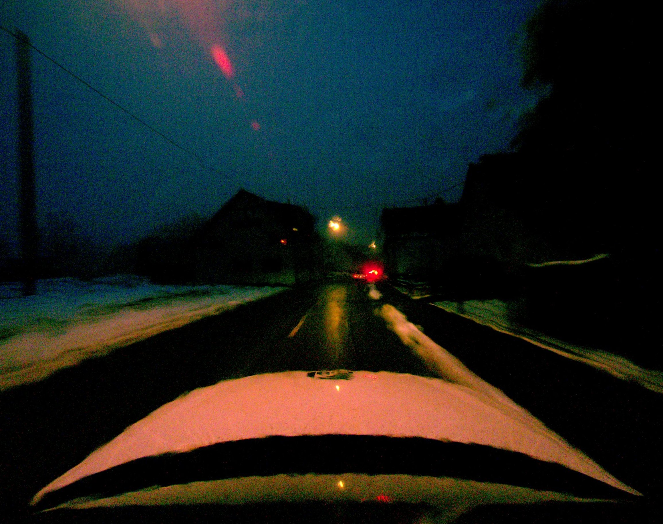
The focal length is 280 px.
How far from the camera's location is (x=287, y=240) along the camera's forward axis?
28.8 meters

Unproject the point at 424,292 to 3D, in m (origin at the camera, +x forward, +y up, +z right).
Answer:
(13.61, -1.45, 4.58)

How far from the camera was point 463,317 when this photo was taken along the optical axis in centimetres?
751

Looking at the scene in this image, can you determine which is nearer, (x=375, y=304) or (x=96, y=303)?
(x=96, y=303)

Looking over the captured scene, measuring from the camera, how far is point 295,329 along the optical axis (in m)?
7.02

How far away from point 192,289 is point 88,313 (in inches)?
299

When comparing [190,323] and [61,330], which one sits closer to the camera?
[61,330]

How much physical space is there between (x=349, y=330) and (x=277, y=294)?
10211 millimetres

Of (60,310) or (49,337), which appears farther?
(60,310)

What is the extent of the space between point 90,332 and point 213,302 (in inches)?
221

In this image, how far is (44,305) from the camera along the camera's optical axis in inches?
308

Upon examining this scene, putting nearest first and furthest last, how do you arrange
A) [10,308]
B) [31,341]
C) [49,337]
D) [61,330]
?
[31,341], [49,337], [61,330], [10,308]

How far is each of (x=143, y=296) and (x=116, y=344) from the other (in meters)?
4.76

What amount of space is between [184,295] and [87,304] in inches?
141

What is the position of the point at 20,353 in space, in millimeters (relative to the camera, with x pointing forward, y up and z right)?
(4385, -1452, -5033)

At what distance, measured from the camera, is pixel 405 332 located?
21.0 ft

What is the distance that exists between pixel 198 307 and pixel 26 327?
4415 millimetres

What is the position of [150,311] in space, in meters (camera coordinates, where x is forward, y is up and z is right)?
(8.08, -1.45, -5.34)

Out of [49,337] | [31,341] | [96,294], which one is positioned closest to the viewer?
[31,341]

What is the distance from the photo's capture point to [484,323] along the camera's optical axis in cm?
659

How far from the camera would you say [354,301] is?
516 inches

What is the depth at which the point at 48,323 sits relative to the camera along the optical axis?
5.89m

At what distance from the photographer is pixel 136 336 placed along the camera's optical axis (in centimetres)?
593
